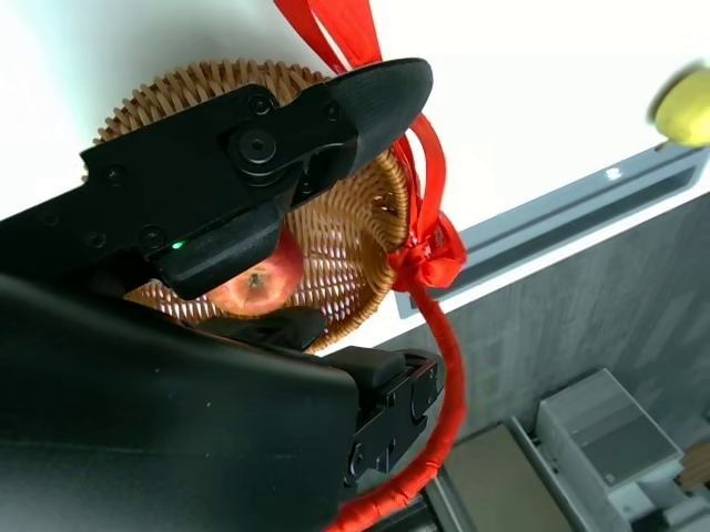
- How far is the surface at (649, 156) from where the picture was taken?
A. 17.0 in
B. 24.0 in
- A
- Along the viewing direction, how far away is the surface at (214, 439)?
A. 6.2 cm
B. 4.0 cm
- A
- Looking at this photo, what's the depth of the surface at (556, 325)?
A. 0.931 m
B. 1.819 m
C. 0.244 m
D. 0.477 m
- B
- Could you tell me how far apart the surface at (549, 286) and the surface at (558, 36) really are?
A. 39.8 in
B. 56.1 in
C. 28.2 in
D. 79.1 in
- B
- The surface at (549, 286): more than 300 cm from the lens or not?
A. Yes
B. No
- B
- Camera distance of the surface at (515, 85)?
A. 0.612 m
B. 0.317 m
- B
